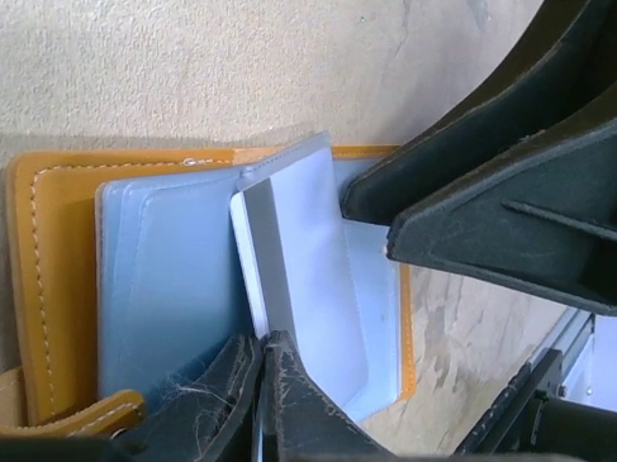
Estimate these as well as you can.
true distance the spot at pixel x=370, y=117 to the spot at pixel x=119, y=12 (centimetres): 10.9
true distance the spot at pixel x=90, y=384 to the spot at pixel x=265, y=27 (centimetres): 10.5
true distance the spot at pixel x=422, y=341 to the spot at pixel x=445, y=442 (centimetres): 8.0
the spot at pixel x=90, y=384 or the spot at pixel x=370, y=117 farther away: spot at pixel x=370, y=117
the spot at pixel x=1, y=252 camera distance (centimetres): 9.9
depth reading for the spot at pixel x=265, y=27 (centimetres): 15.5
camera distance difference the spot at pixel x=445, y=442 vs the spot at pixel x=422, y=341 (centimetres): 4.0
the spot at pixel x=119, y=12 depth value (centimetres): 11.7
